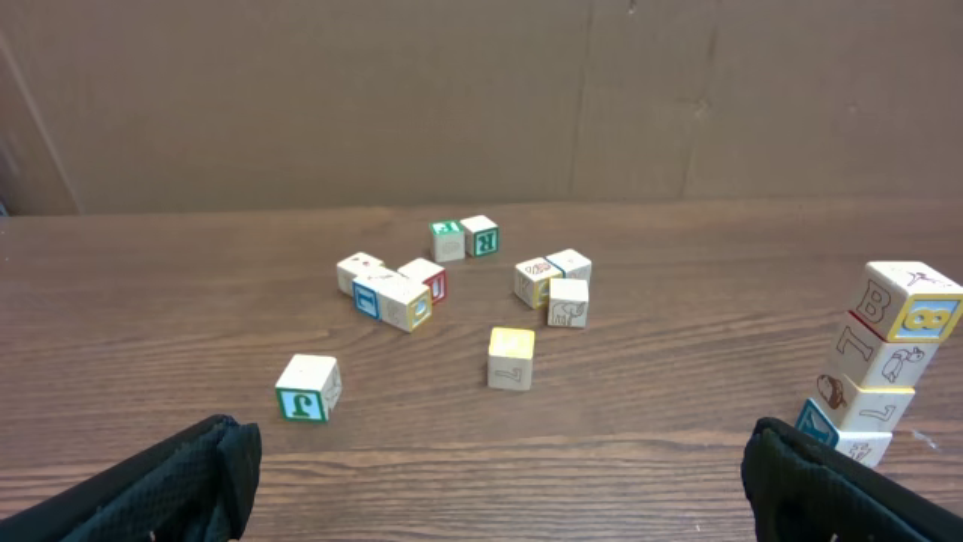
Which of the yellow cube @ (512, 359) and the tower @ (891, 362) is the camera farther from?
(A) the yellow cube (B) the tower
A

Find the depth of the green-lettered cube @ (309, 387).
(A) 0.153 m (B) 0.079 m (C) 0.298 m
C

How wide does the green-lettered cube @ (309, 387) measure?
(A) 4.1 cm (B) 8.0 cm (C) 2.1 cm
A

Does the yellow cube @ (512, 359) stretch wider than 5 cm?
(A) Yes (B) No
B

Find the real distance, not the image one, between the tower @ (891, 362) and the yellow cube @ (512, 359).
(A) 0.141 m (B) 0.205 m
B

